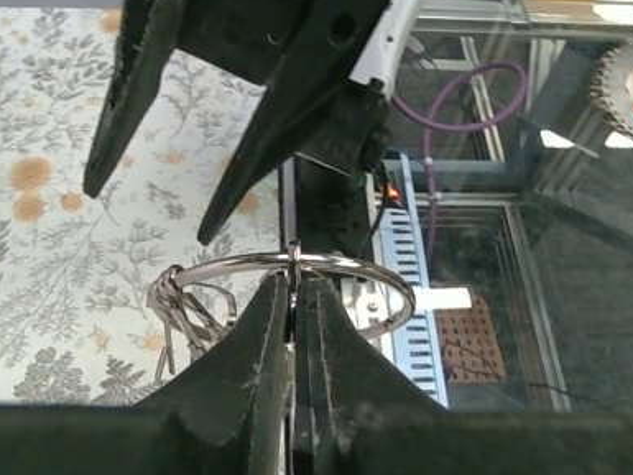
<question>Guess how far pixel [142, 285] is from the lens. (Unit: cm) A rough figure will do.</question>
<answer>56 cm.</answer>
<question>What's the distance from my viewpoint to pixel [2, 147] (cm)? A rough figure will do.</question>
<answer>63 cm.</answer>
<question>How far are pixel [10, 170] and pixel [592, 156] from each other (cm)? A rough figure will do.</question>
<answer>60 cm.</answer>
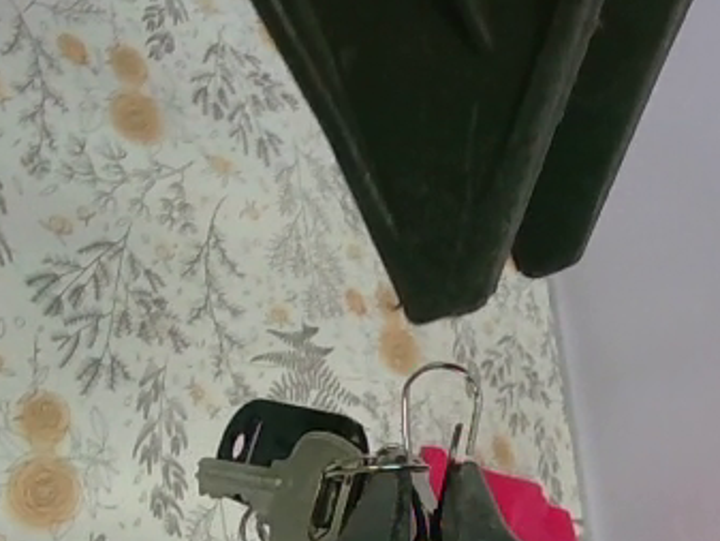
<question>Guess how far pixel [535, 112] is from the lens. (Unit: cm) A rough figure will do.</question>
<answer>10 cm.</answer>
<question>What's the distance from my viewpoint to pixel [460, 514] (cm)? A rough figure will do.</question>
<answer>11 cm.</answer>
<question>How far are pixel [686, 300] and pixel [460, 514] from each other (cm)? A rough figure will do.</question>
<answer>74 cm.</answer>
